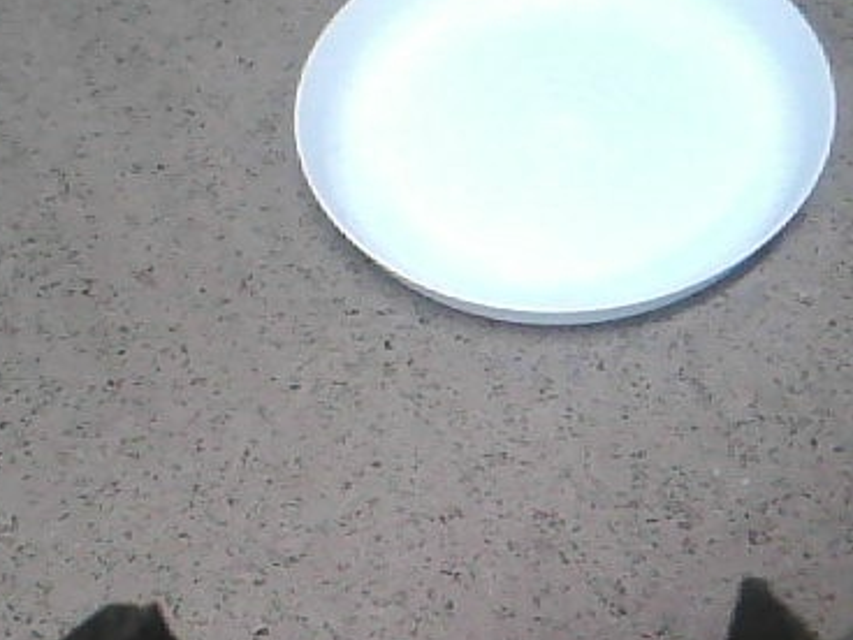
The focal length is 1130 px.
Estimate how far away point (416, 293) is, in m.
0.38
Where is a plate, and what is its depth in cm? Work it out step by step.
Pixel: (557, 124)
Endpoints: (295, 125), (833, 125)
Size in pixels = 833 − 295 = 538 px
Physical size ≈ 18.3 cm
Depth = focal length × physical size ÷ size in pixels = 1130 × 18.3 ÷ 538 = 38.4 cm
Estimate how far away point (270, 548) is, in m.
0.34
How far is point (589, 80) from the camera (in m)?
0.42
